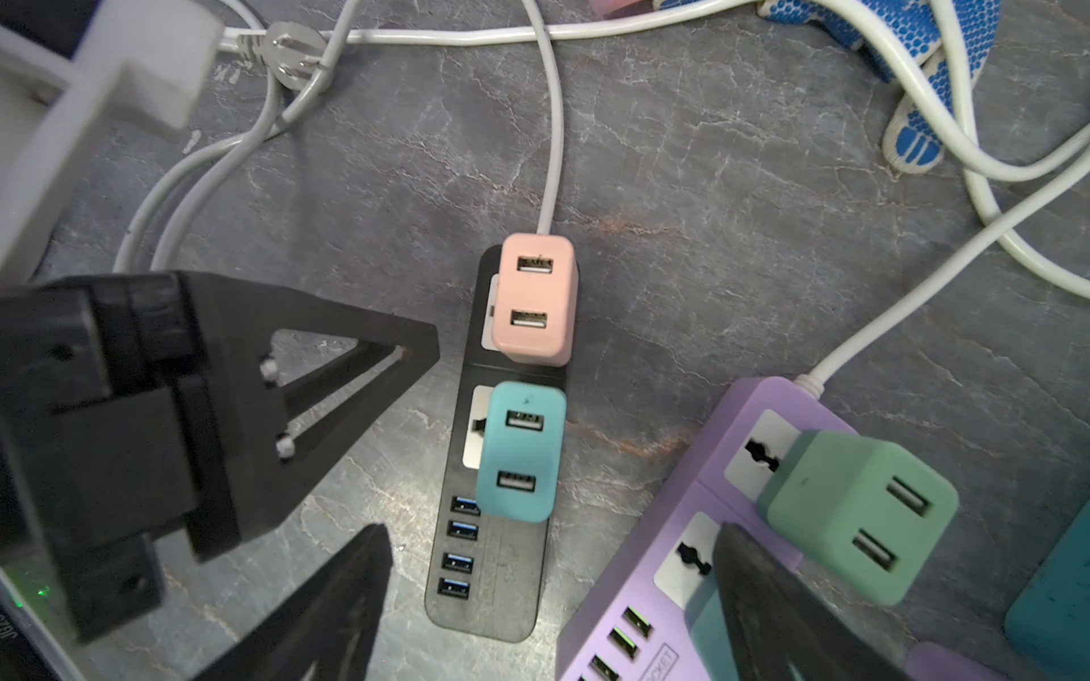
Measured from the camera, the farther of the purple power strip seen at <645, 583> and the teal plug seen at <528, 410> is the purple power strip.
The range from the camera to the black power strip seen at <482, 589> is 16 centimetres.
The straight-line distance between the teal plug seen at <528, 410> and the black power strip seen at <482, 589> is 9 centimetres.
